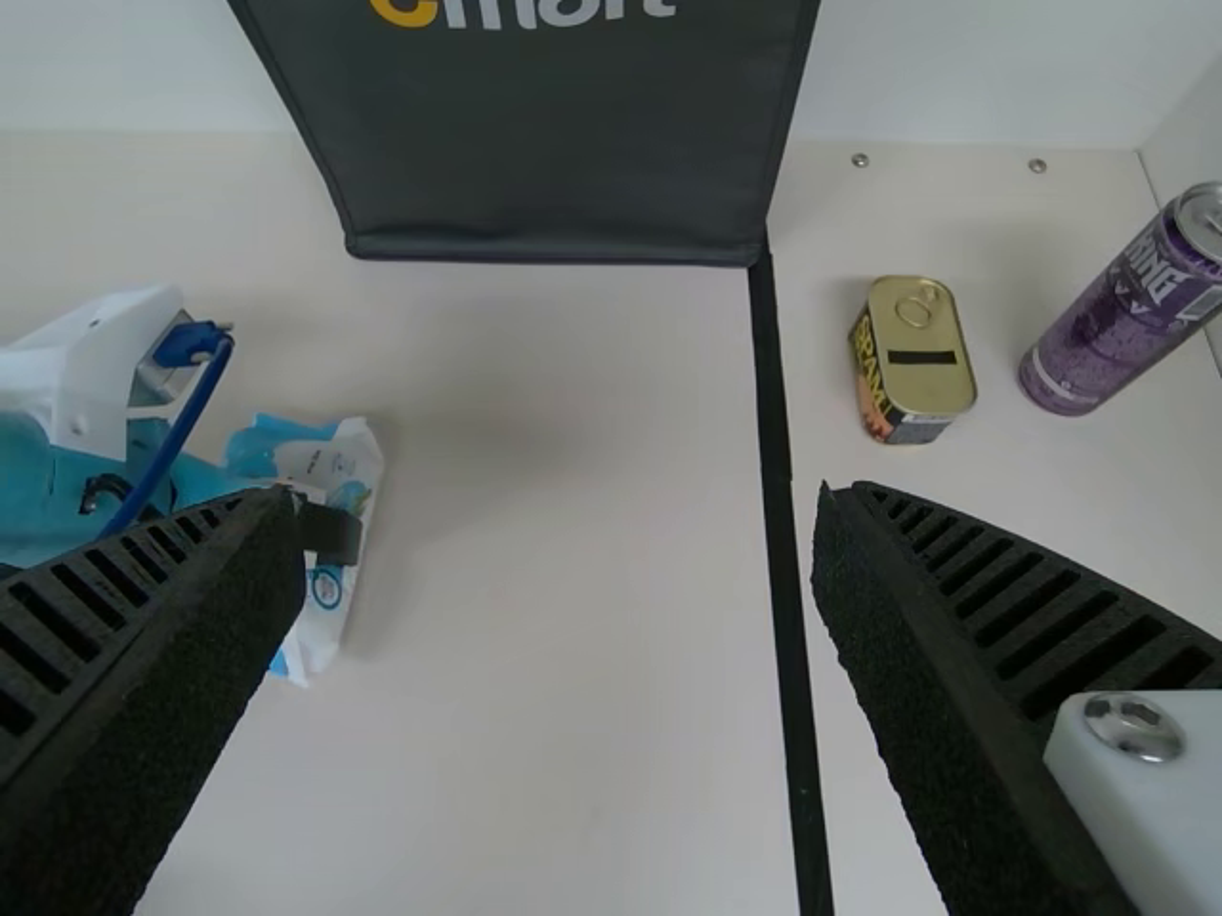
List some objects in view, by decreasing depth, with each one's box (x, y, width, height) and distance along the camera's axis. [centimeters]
1. gold tin can: [850, 277, 128, 168], 45.5 cm
2. black emart bag: [229, 0, 588, 265], 44.1 cm
3. purple beverage can: [1018, 183, 204, 233], 38.5 cm

